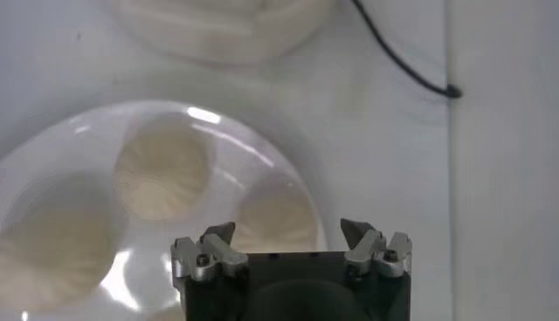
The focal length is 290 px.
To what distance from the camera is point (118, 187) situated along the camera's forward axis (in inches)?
10.51

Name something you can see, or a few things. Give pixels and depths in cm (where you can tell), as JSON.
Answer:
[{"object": "baozi", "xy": [275, 218], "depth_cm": 29.0}, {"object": "black cable", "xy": [402, 61]}]

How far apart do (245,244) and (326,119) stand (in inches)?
6.46

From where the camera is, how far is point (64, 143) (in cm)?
25.0

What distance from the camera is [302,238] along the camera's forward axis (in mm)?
290

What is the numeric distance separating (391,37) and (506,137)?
0.654ft

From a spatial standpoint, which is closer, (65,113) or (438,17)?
(65,113)

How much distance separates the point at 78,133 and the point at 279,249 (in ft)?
0.700

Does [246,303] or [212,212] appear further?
[212,212]

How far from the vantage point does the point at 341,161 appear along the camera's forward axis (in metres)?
0.326

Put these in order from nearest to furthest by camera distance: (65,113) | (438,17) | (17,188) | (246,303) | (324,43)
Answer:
(246,303), (17,188), (65,113), (324,43), (438,17)

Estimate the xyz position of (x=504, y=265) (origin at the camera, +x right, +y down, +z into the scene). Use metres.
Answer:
(0.274, 0.123, 0.350)

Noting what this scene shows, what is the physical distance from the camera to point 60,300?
23.6 centimetres

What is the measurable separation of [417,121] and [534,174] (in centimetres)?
18.2

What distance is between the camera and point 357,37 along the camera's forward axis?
0.356 m

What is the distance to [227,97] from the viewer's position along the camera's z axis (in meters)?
0.310

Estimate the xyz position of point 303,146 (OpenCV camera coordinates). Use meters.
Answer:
(0.024, -0.021, 0.320)

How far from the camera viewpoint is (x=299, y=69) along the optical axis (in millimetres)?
333
